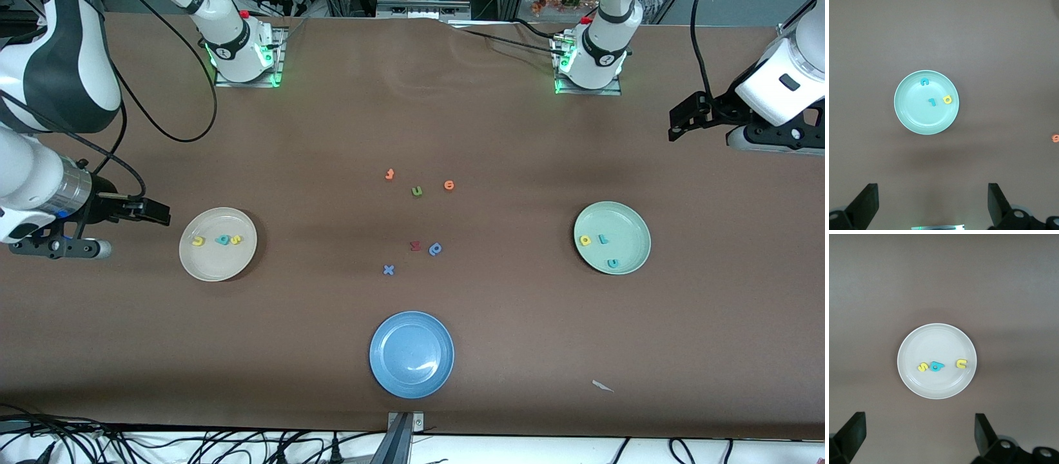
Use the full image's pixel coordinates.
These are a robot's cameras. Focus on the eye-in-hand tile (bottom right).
Question: depth of the spot at pixel (x=906, y=292)
[metres]
Answer: Maybe 0.444 m.

Question: depth of the beige plate at (x=933, y=339)
[metres]
Answer: Maybe 0.470 m.

Question: depth of the spot at pixel (x=967, y=350)
[metres]
Answer: Maybe 0.475 m.

Question: depth of the spot at pixel (x=990, y=411)
[metres]
Answer: Maybe 0.531 m.

Question: depth of the spot at pixel (x=950, y=273)
[metres]
Answer: Maybe 0.440 m.

Question: depth of the spot at pixel (x=1052, y=329)
[metres]
Answer: Maybe 0.486 m.

